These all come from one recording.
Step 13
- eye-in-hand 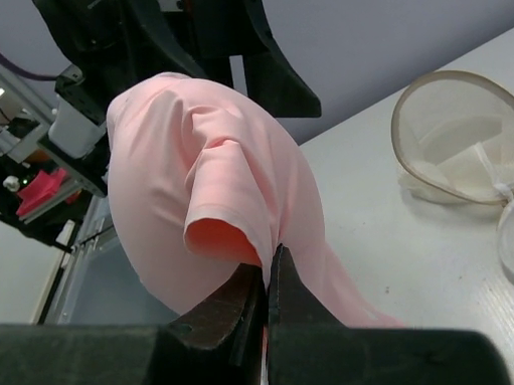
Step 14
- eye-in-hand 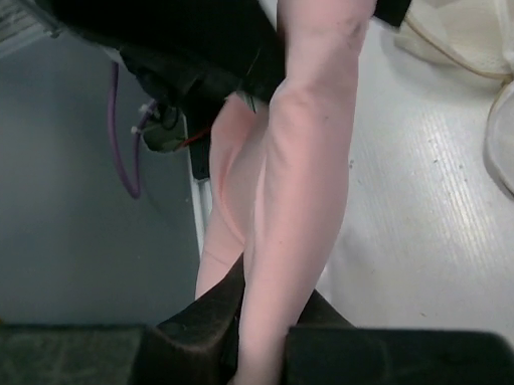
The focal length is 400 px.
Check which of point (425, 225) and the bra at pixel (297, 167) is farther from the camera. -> point (425, 225)
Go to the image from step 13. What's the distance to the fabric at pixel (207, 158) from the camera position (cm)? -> 13.5
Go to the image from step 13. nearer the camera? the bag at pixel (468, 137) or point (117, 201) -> point (117, 201)
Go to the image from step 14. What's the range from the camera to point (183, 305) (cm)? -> 43.9
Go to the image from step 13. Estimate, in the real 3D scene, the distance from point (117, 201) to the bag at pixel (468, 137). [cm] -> 47.2
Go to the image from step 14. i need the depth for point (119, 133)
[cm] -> 55.5
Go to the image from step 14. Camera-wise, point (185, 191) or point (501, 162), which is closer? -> point (501, 162)
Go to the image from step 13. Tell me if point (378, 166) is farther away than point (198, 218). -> Yep.
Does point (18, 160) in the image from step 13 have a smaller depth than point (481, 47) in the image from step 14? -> Nope.
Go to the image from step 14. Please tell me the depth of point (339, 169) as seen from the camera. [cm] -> 8.4
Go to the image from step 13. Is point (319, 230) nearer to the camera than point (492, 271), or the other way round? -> point (319, 230)
